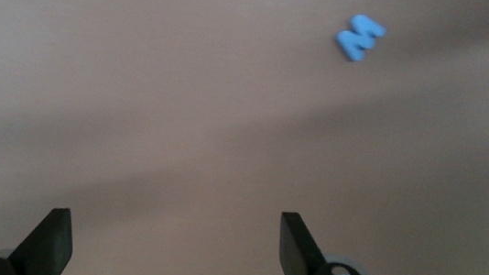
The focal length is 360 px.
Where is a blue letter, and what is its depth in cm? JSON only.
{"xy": [355, 40], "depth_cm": 33.1}
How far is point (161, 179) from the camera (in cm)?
35.1
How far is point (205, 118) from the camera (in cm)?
34.3
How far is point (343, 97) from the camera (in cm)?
34.6
